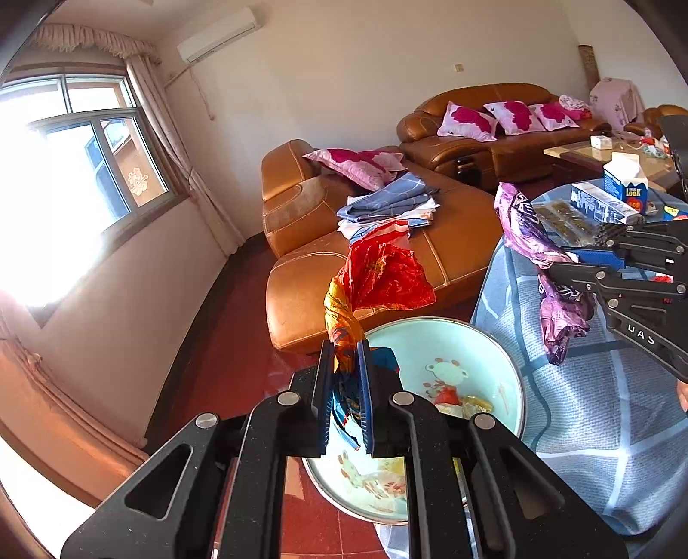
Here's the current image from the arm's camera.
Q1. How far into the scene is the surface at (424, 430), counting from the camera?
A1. ~0.06 meters

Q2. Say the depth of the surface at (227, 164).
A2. ~2.24 meters

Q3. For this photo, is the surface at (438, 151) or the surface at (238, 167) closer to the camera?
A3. the surface at (438, 151)

